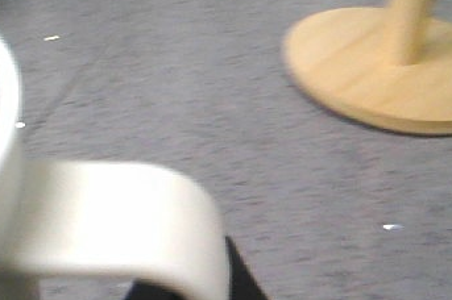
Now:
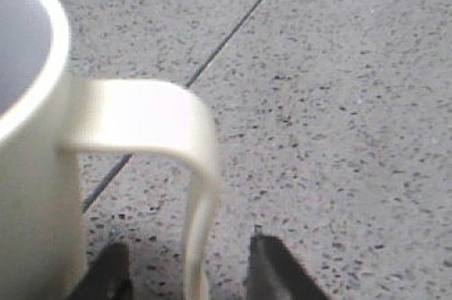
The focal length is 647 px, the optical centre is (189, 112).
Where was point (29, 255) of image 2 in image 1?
moved
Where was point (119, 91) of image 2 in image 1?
moved
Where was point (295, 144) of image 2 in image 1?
out of view
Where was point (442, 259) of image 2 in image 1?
out of view
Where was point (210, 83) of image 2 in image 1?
out of view
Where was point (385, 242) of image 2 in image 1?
out of view
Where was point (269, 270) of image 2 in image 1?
on the gripper
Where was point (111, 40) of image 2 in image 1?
out of view
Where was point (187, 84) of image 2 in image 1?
out of view
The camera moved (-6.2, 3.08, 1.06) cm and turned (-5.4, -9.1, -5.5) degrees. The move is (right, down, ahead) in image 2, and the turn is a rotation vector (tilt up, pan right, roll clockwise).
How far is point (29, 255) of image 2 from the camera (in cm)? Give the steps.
Match in image 1: it moved, so can't triangulate
Depth by eye ≈ 9.8 cm
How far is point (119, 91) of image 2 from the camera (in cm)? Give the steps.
Match in image 1: it moved, so can't triangulate
Depth by eye ≈ 10.6 cm
